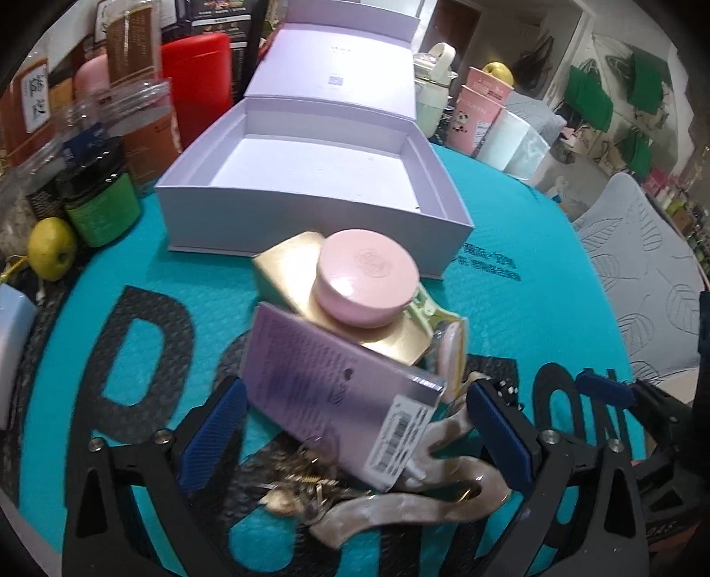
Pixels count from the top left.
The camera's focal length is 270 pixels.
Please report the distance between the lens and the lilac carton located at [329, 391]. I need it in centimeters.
10.4

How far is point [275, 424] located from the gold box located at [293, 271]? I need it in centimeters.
8.4

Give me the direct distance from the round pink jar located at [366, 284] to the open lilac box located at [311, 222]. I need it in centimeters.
7.2

